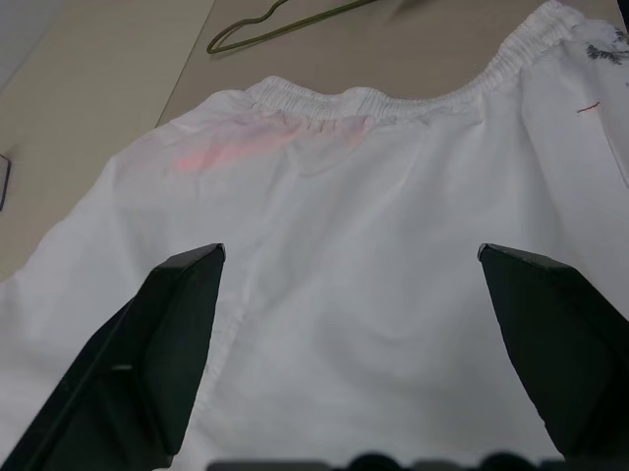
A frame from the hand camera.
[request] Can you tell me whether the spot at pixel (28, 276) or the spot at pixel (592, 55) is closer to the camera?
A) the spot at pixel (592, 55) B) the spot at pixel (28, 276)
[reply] A)
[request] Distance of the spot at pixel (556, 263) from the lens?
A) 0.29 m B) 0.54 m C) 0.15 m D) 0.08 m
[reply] D)
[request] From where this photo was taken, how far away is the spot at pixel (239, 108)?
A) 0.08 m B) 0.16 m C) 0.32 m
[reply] C)
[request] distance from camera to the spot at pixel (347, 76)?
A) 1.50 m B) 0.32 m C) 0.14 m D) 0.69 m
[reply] B)
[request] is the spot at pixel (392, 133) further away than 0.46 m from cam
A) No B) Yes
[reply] A)
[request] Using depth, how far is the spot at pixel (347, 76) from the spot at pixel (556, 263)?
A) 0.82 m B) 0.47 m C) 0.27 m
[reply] C)
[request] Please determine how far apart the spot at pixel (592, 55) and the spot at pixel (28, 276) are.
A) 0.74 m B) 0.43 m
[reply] B)
